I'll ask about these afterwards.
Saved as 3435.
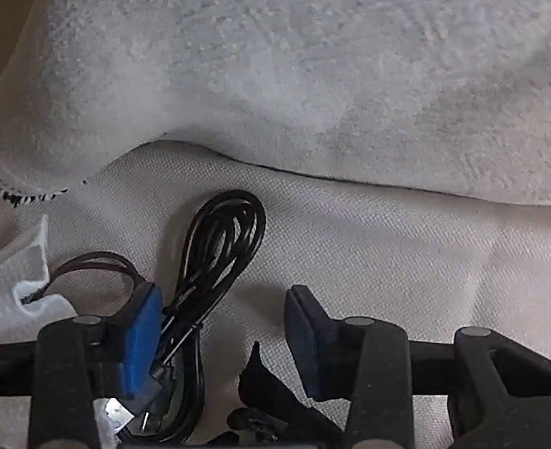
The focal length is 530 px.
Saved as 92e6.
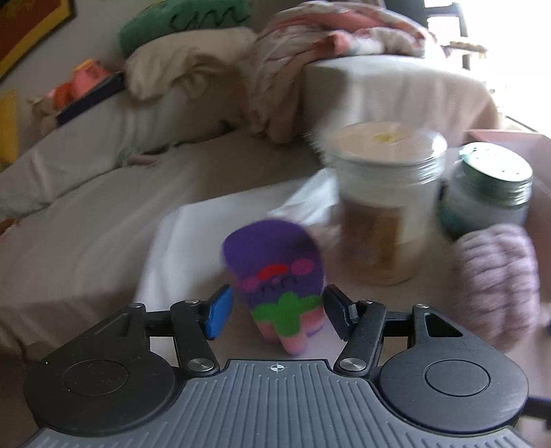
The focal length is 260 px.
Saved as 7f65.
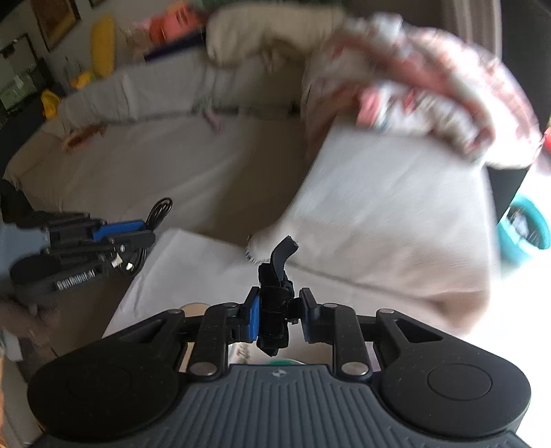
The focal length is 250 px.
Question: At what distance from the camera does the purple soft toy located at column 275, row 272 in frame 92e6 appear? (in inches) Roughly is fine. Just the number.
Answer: 6

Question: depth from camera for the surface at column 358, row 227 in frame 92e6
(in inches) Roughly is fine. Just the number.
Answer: 6

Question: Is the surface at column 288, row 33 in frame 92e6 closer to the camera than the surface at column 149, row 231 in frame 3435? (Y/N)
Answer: N

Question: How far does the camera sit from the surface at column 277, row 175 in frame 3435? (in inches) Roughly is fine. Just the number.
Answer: 7

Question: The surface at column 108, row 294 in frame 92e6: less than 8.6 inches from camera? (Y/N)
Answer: N

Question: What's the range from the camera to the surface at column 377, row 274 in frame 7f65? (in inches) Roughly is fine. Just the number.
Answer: 12

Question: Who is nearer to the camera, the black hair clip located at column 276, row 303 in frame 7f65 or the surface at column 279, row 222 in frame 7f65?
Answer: black hair clip located at column 276, row 303 in frame 7f65

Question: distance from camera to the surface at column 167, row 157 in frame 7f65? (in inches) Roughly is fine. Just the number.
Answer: 29

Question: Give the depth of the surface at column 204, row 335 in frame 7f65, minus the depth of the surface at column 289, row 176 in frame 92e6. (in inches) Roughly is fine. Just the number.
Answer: -16

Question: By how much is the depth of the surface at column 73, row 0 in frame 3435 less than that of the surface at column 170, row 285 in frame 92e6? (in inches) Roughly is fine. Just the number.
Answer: 6

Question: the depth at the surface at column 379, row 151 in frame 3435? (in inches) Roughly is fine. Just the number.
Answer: 5

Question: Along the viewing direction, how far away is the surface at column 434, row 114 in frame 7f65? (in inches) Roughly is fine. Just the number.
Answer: 11

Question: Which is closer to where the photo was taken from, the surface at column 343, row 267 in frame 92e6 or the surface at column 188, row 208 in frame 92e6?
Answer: surface at column 343, row 267 in frame 92e6

